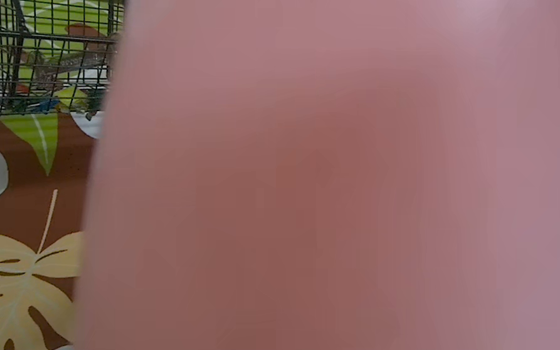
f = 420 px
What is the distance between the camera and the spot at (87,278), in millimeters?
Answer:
68 mm.
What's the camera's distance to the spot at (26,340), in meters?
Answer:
0.516 m.
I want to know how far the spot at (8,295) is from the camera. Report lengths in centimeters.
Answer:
49.2 cm.
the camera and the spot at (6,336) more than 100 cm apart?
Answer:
No.
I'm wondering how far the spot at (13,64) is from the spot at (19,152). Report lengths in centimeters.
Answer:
19.0 cm.
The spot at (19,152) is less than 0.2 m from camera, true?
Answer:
No.
